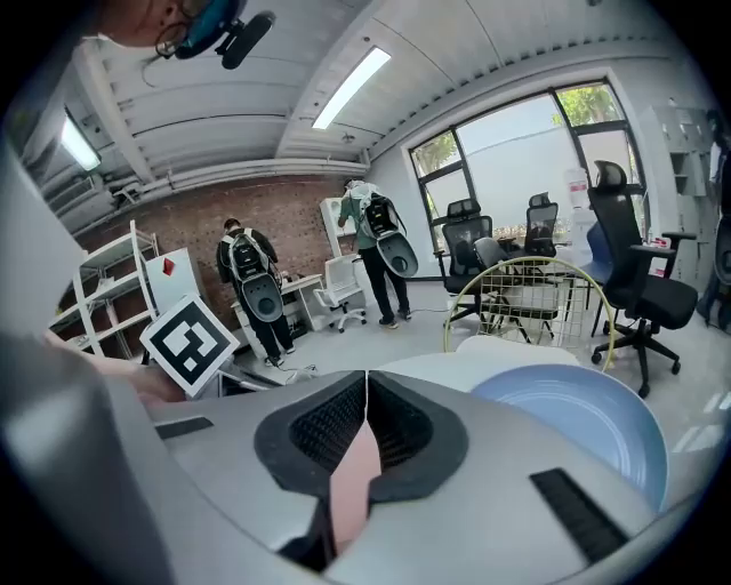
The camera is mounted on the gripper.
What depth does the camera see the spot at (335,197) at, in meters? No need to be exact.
3.05 meters
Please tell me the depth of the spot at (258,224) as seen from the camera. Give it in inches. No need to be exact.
89 inches
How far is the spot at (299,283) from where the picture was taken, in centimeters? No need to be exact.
217 centimeters
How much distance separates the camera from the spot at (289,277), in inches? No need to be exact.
96 inches
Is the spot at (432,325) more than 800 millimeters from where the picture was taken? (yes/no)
yes
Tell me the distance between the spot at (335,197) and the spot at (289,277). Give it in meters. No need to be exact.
1.76 meters
